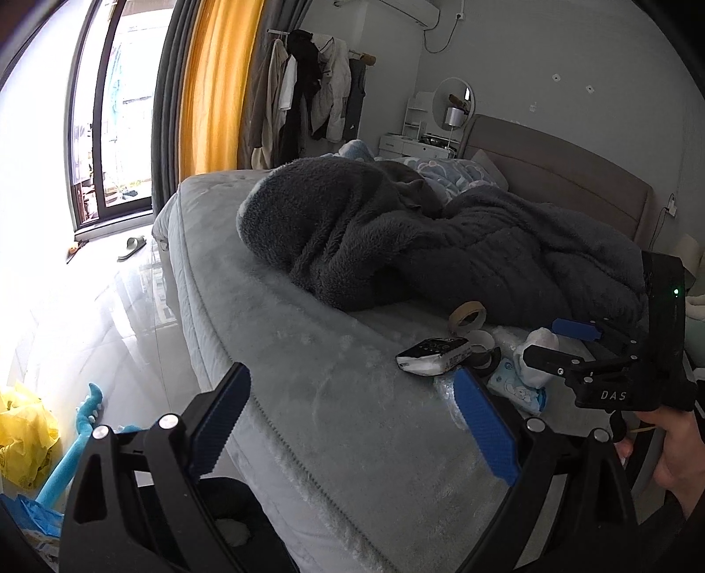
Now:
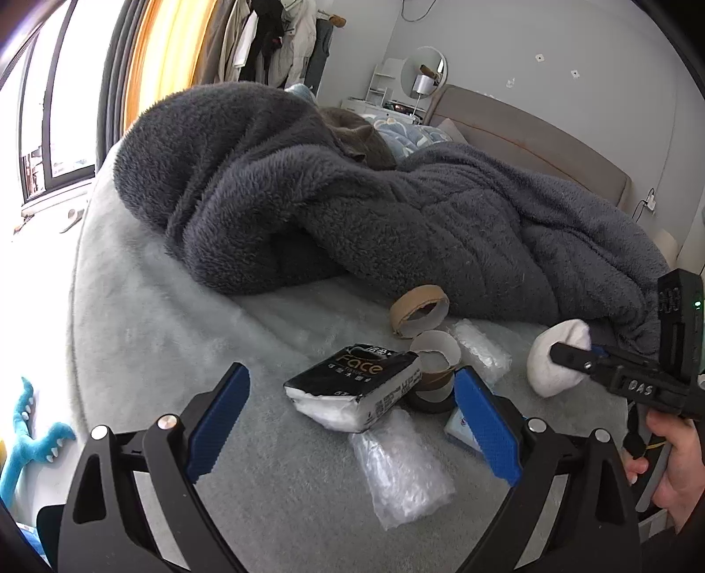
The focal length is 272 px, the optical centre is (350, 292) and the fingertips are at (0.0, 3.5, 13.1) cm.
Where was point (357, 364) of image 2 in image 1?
[434, 345]
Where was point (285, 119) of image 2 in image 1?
[371, 188]
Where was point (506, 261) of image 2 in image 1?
[526, 282]
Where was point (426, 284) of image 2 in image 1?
[471, 301]
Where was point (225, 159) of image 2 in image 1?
[339, 220]
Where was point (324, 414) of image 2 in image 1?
[422, 367]
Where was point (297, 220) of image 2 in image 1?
[393, 262]
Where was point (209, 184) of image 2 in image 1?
[331, 236]
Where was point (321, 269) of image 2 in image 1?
[402, 293]
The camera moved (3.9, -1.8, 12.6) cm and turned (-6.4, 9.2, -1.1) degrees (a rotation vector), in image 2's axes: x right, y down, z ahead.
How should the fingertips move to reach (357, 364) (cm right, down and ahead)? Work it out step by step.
Same point in image 1: (434, 345)
Lens distortion: small
Corrected for the turn = (434, 345) rotated by (6.4, -9.2, 1.1) degrees = (386, 314)
Disparity in y = 314 − 364 = -50 px
Pixels from centre = 314 − 292 = 22 px
Depth = (focal length × move down − pixels from centre × move ahead) ÷ disparity = (272 × (-1.8) − 22 × 12.6) ÷ (-50) = (-489.6 − 277.2) ÷ (-50) = -766.8 ÷ (-50) = 15.3 cm
Right of the camera ≈ 0.4 cm
Down from the camera ≈ 4.2 cm
From the fingertips = (right, down, depth) − fingertips = (0.4, 4.2, 15.3) − (0.0, 3.5, 13.1) = (0.4, 0.7, 2.2) cm
Is that point where the fingertips would close? no
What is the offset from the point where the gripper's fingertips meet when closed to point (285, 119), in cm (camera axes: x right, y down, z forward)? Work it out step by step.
Same point in image 1: (371, 188)
Lens distortion: too large to triangulate
Depth by eye ≈ 21.6 cm
Right of the camera ≈ -6.2 cm
Down from the camera ≈ -16.5 cm
From the fingertips = (right, down, depth) − fingertips = (-6.2, -16.5, 21.6) − (0.0, 3.5, 13.1) = (-6.2, -20.0, 8.5) cm
Is that point where the fingertips would close? no
